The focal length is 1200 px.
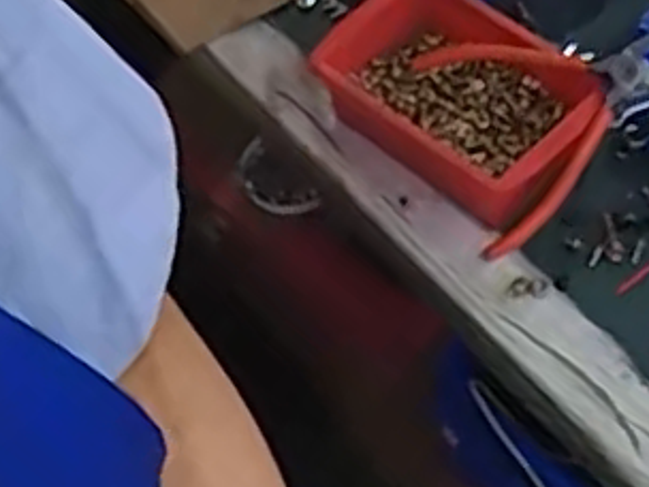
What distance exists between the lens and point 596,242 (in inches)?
25.96

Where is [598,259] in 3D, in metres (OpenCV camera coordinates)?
(0.151, 0.009, 0.649)

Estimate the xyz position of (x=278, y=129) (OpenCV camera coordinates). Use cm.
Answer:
(-2.7, -7.0, 73.7)

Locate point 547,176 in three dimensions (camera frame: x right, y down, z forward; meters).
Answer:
(0.123, -0.037, 0.649)

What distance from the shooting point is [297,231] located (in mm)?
1107

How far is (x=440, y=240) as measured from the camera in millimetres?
674

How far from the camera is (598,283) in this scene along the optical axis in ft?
2.115

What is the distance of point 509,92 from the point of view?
684mm

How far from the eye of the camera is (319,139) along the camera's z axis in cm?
71.5

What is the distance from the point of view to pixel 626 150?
2.211 ft

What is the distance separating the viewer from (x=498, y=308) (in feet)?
2.104

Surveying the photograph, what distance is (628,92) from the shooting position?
2.101 feet
